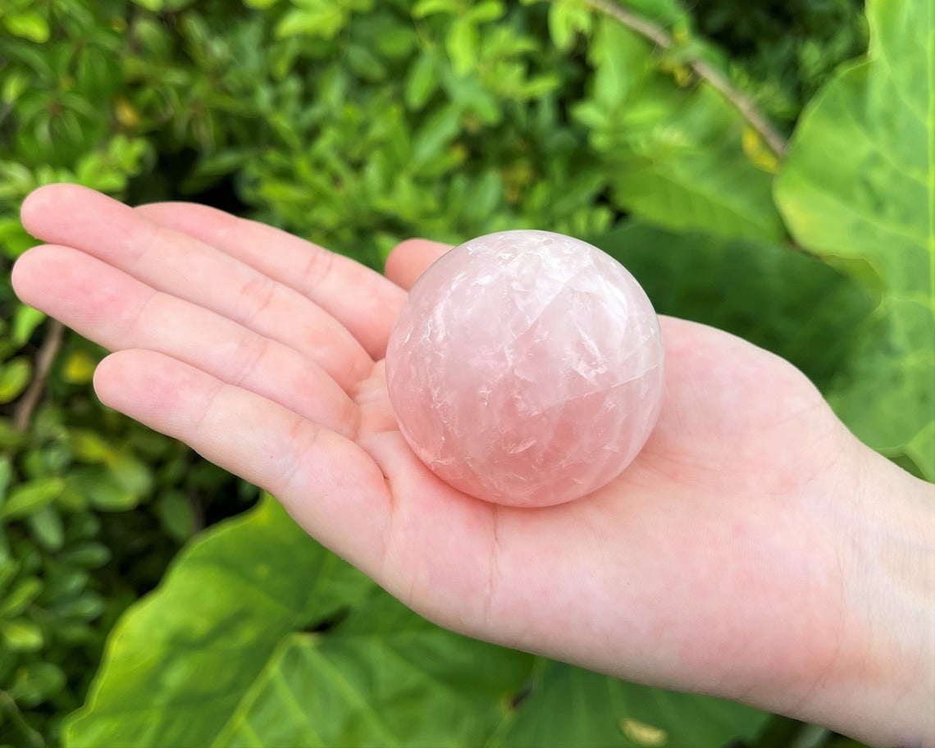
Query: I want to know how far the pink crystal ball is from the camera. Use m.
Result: 0.212 m
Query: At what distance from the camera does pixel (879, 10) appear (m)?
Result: 0.290 m
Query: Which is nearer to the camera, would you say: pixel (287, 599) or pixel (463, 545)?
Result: pixel (463, 545)
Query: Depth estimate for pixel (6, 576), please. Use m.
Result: 0.246 m
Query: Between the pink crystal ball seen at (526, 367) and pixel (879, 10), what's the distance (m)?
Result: 0.161 m
